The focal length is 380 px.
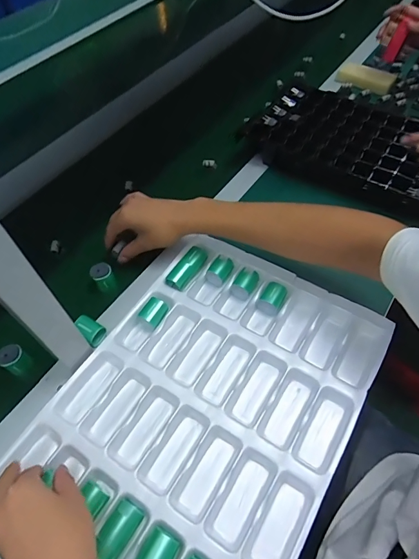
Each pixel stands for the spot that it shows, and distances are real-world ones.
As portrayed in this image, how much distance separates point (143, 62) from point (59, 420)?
201.3 cm

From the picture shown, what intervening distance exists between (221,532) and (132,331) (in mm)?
260

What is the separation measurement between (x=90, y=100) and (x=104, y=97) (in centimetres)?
10.0

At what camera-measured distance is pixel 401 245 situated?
385 millimetres

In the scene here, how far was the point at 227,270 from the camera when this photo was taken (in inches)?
22.08

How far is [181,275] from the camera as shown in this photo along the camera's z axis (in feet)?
1.796

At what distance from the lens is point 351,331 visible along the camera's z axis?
20.21 inches

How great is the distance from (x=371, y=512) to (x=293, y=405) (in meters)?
0.181

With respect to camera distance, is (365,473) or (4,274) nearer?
(4,274)

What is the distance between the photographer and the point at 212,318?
518mm

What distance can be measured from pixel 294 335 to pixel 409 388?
2.720ft

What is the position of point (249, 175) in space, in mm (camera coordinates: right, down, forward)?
(81, -210, 759)

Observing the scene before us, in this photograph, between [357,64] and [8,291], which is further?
[357,64]

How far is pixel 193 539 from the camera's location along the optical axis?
1.258 feet

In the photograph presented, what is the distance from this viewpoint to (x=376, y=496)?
1.660ft

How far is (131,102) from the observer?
961mm

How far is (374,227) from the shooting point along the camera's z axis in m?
0.427

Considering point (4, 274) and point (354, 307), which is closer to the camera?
point (4, 274)

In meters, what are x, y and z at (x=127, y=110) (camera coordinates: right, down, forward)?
(-0.209, -0.430, 0.966)

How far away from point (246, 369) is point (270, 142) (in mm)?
411

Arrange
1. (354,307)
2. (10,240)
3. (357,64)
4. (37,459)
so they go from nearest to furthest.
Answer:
(10,240) → (37,459) → (354,307) → (357,64)

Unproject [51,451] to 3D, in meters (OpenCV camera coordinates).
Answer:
(-0.181, 0.196, 0.447)

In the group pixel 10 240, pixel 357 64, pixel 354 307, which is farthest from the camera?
pixel 357 64
